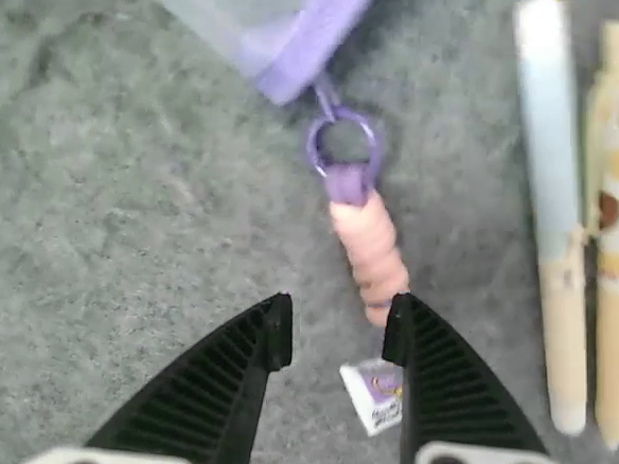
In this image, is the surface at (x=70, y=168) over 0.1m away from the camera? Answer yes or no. yes
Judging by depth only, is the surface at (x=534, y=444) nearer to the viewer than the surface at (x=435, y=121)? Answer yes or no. yes
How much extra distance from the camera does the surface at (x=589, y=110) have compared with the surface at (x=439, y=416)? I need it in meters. ~0.050m
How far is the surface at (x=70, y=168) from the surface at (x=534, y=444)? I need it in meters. ~0.134m
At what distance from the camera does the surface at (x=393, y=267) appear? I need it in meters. ~0.145m
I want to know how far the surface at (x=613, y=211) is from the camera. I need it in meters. ~0.139m
